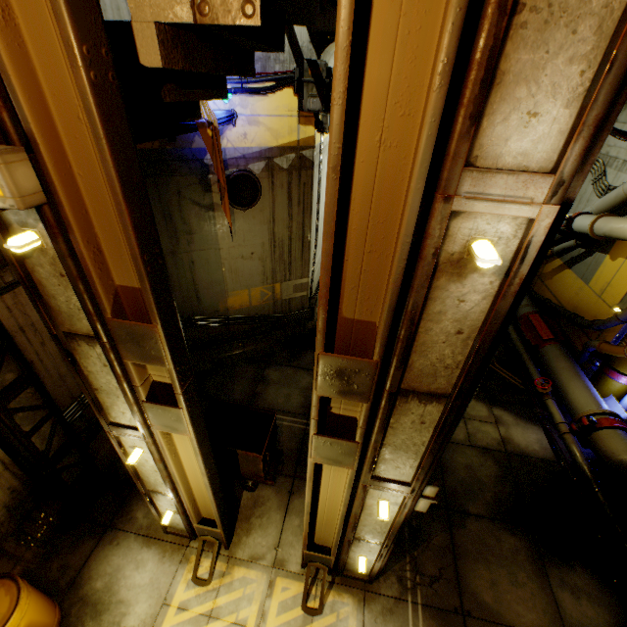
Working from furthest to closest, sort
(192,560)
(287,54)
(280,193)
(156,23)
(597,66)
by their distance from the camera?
(280,193) > (287,54) > (192,560) > (156,23) > (597,66)

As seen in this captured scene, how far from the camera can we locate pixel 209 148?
16.8 feet

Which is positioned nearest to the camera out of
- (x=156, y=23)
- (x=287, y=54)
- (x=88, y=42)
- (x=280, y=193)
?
(x=88, y=42)

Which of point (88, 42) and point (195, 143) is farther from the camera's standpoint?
point (195, 143)

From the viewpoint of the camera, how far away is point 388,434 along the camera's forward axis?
2.88 meters

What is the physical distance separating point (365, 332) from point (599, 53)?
1.80 meters

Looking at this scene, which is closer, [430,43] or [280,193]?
[430,43]

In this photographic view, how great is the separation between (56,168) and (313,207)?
21.2 feet

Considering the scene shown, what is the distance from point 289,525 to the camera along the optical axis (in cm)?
565

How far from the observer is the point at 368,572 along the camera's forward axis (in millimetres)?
4934

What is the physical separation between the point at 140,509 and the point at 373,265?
6.45 m

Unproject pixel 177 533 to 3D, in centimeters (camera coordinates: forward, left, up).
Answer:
(538, 233, -378)

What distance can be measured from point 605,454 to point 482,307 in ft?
23.9

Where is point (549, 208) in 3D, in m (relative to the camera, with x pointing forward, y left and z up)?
(1.55, -1.16, 0.52)

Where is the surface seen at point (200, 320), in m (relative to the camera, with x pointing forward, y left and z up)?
(8.05, 2.91, -0.19)

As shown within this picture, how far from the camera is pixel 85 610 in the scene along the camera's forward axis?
463cm

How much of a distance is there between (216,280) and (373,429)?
6.01 meters

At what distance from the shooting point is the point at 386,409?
260 cm

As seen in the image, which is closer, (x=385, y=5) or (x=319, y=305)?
(x=385, y=5)

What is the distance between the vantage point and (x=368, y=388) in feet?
8.04

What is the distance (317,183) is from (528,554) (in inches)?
343

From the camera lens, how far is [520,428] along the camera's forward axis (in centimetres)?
754

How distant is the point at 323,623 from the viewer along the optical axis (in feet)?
15.2
